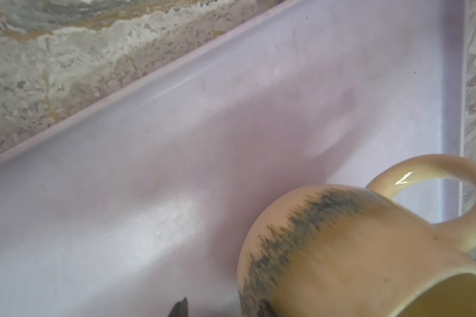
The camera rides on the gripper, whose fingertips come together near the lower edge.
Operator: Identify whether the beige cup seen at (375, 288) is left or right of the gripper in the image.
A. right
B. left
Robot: A.
